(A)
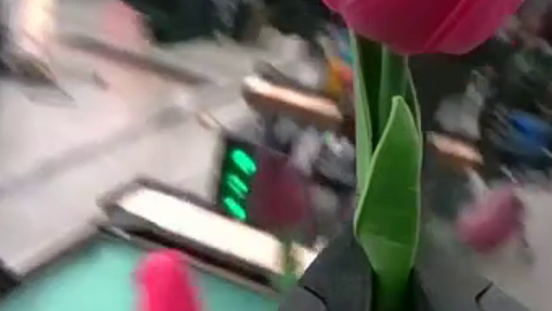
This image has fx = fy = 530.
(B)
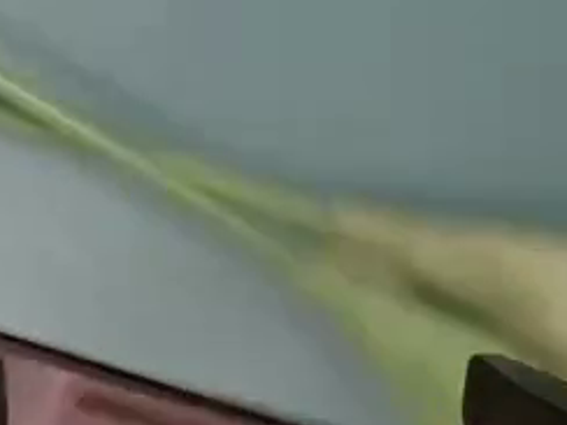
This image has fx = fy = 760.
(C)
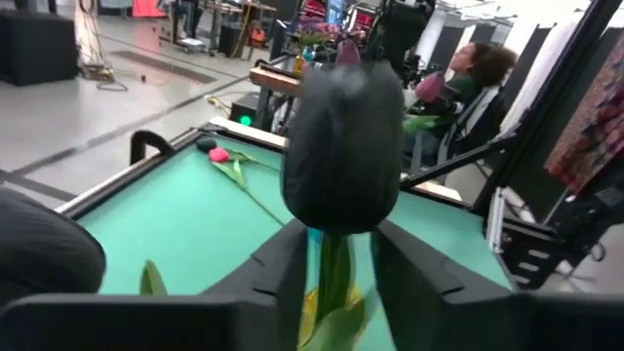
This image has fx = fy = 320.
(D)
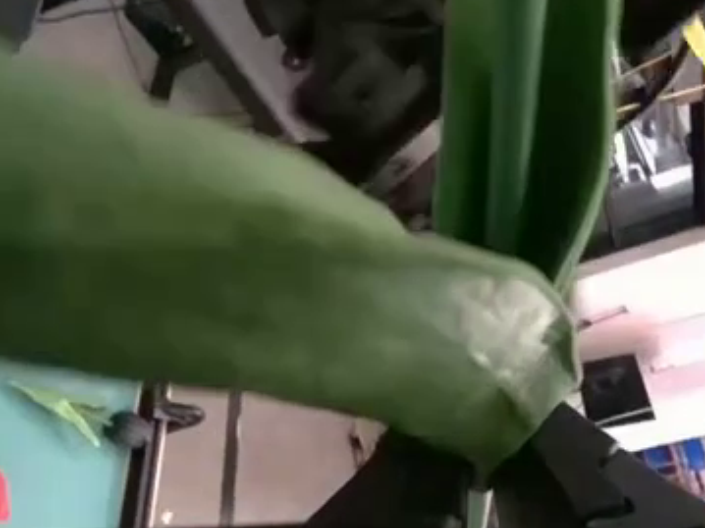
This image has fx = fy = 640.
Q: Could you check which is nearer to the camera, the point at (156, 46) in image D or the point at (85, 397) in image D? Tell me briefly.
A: The closer one is the point at (85, 397) in image D.
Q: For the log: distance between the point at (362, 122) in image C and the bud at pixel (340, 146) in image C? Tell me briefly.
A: Roughly 0.01 meters in a straight line.
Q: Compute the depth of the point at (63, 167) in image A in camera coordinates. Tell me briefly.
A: The point at (63, 167) in image A sits about 2.87 meters away.
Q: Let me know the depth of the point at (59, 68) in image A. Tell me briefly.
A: 4.28 meters from the camera.
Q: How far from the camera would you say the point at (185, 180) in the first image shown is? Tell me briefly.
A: It's 3.03 meters away.
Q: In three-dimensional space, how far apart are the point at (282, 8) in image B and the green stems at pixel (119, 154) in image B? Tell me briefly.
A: Best guess: 0.04 meters.
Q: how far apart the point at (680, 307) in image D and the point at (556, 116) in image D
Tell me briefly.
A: About 4.62 meters, straight-line.
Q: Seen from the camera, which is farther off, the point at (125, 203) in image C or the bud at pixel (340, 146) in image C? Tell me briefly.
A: the point at (125, 203) in image C
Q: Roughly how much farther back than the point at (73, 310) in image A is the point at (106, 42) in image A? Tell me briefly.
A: Around 4.63 meters deeper.
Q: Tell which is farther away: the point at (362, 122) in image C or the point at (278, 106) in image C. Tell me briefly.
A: I'd go with the point at (278, 106) in image C.
